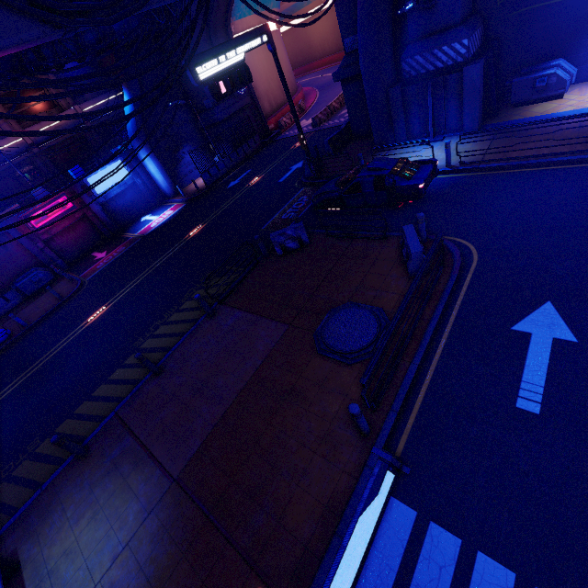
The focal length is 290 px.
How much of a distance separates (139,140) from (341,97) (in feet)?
62.8

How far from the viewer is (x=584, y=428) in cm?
511

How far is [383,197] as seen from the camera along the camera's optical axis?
38.1 ft

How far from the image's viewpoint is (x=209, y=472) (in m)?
6.86

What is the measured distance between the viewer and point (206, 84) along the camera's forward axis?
39.3 ft

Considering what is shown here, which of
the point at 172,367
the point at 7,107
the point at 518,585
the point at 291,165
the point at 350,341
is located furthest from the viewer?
the point at 7,107

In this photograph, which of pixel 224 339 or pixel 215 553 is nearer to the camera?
pixel 215 553

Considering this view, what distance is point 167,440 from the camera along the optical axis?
7.95 m

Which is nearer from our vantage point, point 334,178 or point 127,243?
point 334,178

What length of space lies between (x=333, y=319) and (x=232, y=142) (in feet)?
77.5

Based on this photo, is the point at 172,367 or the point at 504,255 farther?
the point at 172,367

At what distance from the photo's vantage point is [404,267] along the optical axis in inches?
366

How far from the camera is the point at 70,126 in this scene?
2625 centimetres

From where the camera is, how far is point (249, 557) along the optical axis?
541 centimetres

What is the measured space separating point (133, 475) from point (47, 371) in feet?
30.1

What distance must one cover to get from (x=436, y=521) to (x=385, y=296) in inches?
210

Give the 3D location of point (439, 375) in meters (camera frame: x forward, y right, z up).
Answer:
(6.69, 3.31, -1.85)

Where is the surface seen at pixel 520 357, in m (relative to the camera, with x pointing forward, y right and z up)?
(6.32, 4.87, -1.37)

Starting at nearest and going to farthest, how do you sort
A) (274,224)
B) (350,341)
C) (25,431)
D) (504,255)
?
1. (350,341)
2. (504,255)
3. (25,431)
4. (274,224)

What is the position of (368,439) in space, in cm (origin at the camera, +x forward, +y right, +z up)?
(609, 155, -302)

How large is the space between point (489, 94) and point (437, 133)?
2.72m

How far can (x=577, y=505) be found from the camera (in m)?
4.51

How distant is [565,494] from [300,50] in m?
75.6
